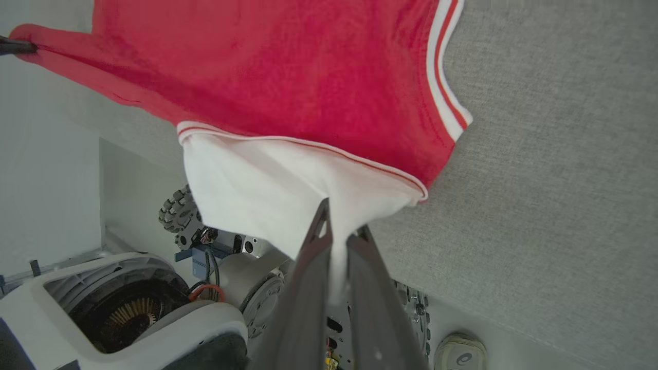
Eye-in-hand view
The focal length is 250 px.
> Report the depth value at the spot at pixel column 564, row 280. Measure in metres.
0.157
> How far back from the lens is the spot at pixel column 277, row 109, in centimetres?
20.5
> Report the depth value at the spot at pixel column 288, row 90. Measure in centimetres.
19.8
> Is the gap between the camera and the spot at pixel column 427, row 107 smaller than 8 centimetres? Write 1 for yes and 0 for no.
0
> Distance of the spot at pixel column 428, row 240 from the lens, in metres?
0.188
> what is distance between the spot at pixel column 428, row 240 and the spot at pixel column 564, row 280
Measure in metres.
0.086
